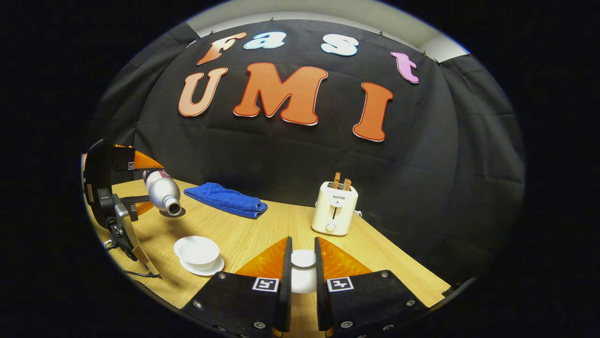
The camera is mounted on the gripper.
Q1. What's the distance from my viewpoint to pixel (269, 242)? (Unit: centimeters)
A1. Somewhere near 35.4 centimeters.

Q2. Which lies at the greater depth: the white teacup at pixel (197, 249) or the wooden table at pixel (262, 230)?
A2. The wooden table sits farther back.

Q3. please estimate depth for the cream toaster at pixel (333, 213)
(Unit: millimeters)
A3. The depth is 420 millimeters.

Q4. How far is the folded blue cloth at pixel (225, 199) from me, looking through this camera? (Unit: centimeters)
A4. Its depth is about 51.6 centimeters.

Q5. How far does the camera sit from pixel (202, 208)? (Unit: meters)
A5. Looks like 0.456 meters.

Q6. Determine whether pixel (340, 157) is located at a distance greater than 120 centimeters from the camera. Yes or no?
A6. No.

